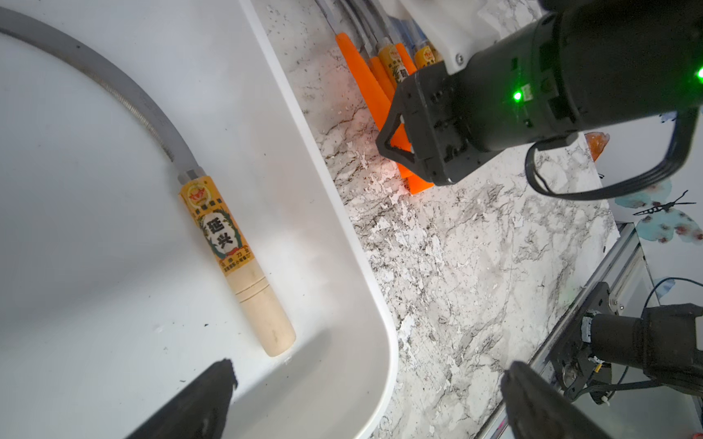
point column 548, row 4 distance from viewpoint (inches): 4.4
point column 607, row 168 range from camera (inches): 22.5
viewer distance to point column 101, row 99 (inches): 7.4
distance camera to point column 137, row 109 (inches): 7.5
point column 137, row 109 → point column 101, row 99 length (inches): 0.9
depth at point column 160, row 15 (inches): 8.3
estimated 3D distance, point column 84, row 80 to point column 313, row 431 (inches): 10.4
